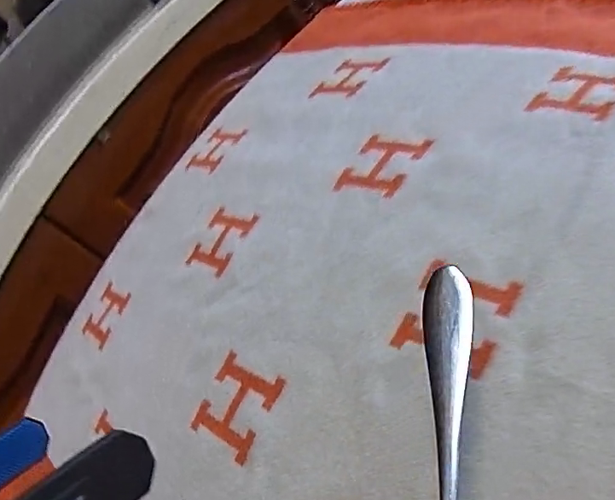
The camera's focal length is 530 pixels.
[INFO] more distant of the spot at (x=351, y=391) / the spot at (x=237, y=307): The spot at (x=237, y=307)
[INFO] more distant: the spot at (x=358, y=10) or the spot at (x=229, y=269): The spot at (x=358, y=10)
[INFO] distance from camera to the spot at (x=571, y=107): 0.245 m
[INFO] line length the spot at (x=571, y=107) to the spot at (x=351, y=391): 0.184 m
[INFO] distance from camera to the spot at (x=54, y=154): 0.436 m
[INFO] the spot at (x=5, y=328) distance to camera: 0.442 m
